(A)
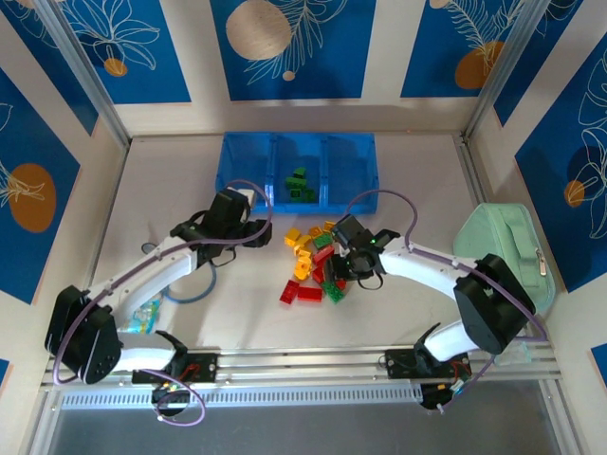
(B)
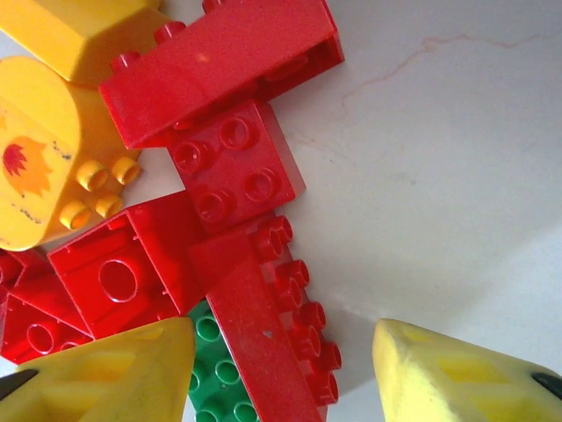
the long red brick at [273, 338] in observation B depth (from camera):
10 centimeters
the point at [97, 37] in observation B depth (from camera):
9 centimeters
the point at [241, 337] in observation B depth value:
10 centimeters
